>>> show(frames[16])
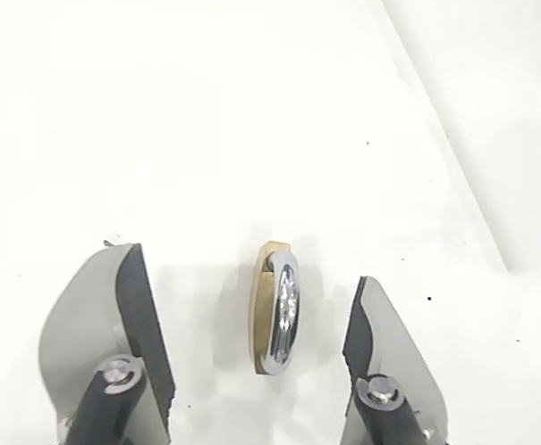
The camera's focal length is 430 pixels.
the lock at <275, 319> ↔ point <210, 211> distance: 6 cm
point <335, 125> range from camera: 19 cm
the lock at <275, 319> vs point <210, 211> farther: Point <210, 211>
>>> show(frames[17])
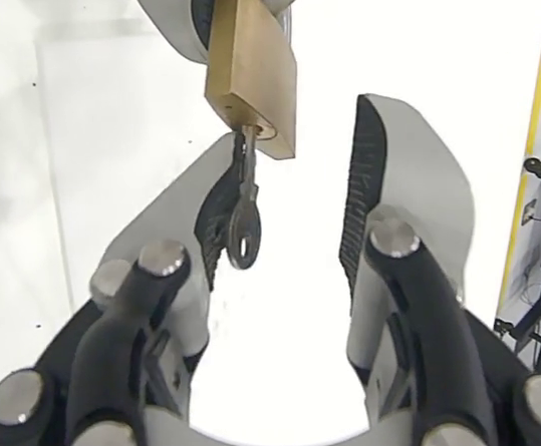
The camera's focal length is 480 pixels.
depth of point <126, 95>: 23 cm
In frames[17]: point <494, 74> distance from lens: 42 cm
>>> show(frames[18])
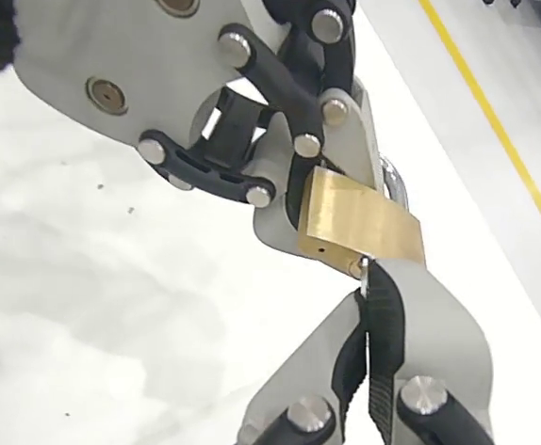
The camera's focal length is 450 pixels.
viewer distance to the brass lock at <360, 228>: 14 cm
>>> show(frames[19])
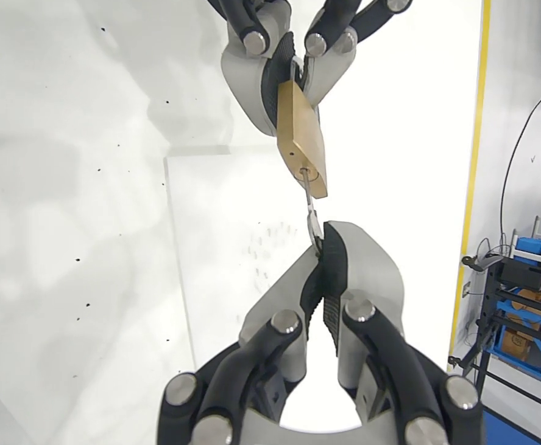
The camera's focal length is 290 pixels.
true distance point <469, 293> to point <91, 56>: 290 cm
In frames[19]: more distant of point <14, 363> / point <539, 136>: Point <539, 136>
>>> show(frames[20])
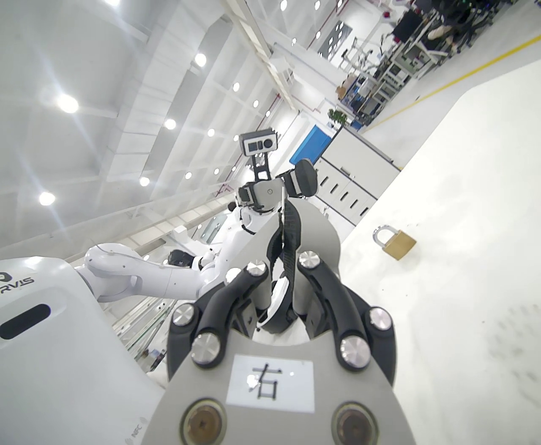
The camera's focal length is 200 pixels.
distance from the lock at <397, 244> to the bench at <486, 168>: 16 cm
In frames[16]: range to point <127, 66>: 18 cm
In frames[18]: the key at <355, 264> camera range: 15 cm
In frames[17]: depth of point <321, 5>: 27 cm
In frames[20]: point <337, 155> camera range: 244 cm
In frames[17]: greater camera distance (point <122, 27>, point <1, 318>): Point <1, 318>
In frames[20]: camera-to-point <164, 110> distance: 348 cm
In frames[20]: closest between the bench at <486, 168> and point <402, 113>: The bench at <486, 168>
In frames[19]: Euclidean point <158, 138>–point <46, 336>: 16 cm
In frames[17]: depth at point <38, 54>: 20 cm
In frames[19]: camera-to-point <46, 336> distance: 21 cm
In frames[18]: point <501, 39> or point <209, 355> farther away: Point <501, 39>
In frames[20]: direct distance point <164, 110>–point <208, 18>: 165 cm
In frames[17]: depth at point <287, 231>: 34 cm
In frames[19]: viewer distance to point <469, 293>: 229 cm
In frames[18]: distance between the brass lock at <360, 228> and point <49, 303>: 21 cm
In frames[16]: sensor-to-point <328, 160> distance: 18 cm
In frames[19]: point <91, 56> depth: 19 cm
